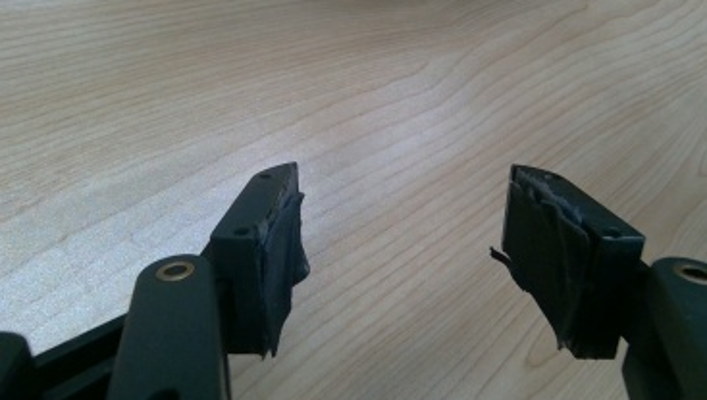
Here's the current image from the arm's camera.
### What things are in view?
A black two-fingered gripper and a light wood-grain surface are in view.

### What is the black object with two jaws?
A robot gripper

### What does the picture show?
An open black gripper with worn, torn padding on its fingers is held over a bare, light wood-grain surface.

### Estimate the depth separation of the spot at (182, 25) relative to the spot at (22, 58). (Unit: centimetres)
approximately 2.5 centimeters

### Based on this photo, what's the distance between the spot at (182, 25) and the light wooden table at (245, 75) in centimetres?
approximately 3.1 centimeters

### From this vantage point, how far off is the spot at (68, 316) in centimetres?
approximately 11.5 centimeters

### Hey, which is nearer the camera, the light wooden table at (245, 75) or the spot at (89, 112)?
the spot at (89, 112)

